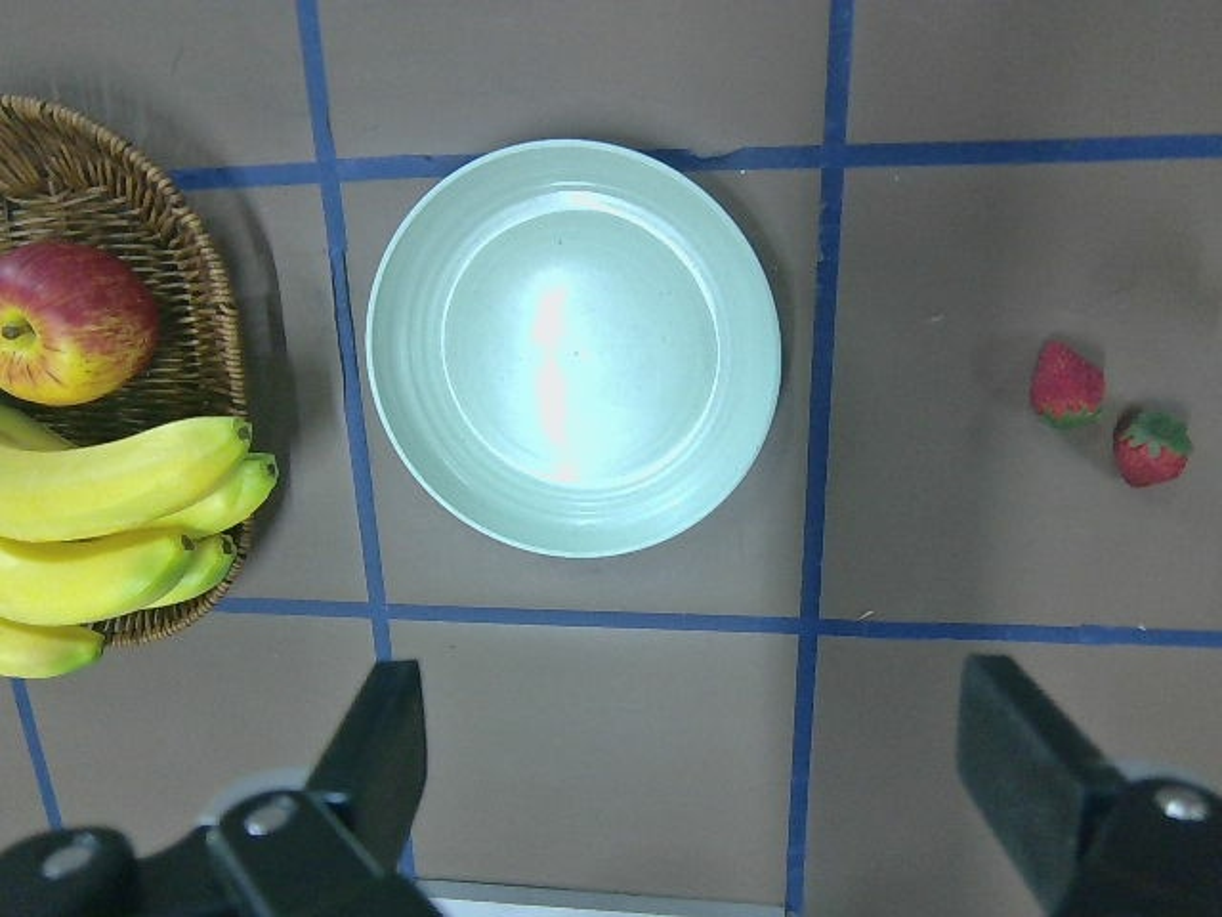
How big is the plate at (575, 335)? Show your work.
Real size: about 20.1 cm
Opposite edges: (573, 140), (573, 556)
Apparent size = 556 - 140 = 416 px
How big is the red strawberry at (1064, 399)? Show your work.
Real size: about 3.3 cm
Opposite edges: (1055, 427), (1078, 356)
Apparent size = sqrt((1078 - 1055)^2 + (427 - 356)^2) = 75 px
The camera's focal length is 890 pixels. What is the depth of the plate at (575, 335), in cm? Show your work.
Distance from the camera = focal length * real size / apparent size = 890 * 20.1 / 416 = 43.0 cm
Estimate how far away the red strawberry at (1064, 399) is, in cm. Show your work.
Distance from the camera = focal length * real size / apparent size = 890 * 3.3 / 75 = 39.2 cm
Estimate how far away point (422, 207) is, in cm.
40.2
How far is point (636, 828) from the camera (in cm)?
53.0
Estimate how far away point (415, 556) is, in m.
0.490
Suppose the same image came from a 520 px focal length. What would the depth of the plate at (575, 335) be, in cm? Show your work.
Distance from the camera = focal length * real size / apparent size = 520 * 20.1 / 416 = 25.1 cm
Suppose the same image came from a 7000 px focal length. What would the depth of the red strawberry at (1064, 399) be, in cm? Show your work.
Distance from the camera = focal length * real size / apparent size = 7000 * 3.3 / 75 = 308.0 cm
